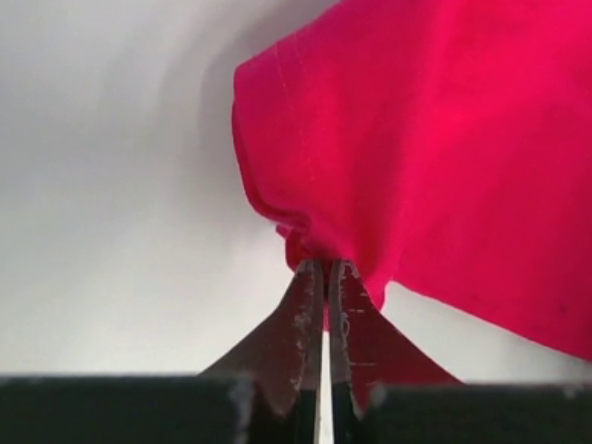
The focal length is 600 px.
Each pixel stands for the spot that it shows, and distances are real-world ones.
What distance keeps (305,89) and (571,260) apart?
17.8cm

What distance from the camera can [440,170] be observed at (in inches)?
9.02

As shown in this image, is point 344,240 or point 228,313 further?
point 228,313

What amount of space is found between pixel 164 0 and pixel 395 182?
8.9 centimetres

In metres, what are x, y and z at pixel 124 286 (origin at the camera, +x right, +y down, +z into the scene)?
(-0.056, 0.020, 0.199)

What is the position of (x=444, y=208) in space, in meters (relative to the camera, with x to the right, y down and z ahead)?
(0.059, -0.006, 0.238)

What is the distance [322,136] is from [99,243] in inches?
3.15

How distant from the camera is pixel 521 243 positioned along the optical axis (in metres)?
0.26

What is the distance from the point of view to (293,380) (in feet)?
0.26

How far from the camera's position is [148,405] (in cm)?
3.5

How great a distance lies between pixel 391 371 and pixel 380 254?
0.08m

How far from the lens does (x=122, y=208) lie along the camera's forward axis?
192 mm

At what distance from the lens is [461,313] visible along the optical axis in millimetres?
264

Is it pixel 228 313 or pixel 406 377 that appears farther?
pixel 228 313

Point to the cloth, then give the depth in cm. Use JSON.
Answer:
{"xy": [572, 124], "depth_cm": 24.9}

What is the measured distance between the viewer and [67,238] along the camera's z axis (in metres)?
0.19

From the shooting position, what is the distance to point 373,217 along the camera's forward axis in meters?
0.17

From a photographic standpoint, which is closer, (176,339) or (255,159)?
(255,159)
